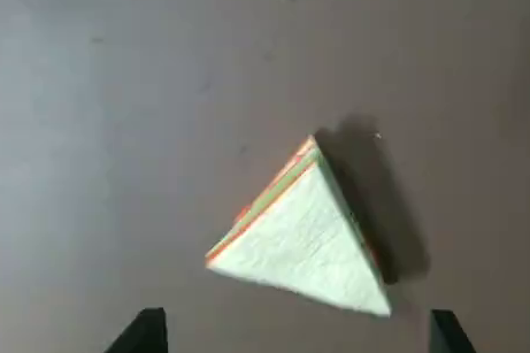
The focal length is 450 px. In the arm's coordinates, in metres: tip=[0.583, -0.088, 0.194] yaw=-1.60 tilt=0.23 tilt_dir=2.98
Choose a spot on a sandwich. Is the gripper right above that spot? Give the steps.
Sandwich: pixel (301, 232)
Going straight down, the gripper lands at: (320, 166)
Offset right in the picture ~ -0.013 m
Offset up in the picture ~ -0.047 m
Picture right, in the arm's axes = (cos(yaw), sin(yaw)) = (cos(-1.60), sin(-1.60)) = (-0.029, -1.000)
Picture up, in the arm's axes = (-sin(yaw), cos(yaw)) = (1.000, -0.029)
Move = offset right * picture right + offset up * picture up = -0.013 * (-0.029, -1.000) + (-0.047) * (1.000, -0.029) = (-0.047, 0.014) m
Target = tip + move = (0.583, -0.088) + (-0.047, 0.014) = (0.536, -0.074) m
Distance to move = sqrt((-0.047)**2 + 0.014**2) = 0.049 m
Lined up (within 0.02 m)? 0.049 >= 0.02, so no
